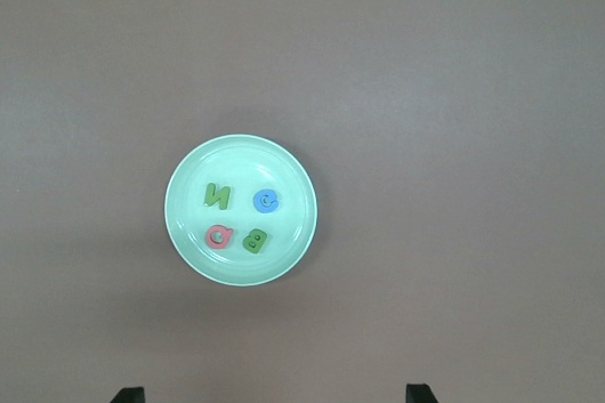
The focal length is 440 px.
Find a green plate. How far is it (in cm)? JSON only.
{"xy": [240, 195], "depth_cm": 59.3}
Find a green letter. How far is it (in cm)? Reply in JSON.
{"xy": [215, 196], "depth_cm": 59.1}
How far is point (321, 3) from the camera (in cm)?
55.6
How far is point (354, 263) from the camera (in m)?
0.61
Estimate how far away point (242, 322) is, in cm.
62.4
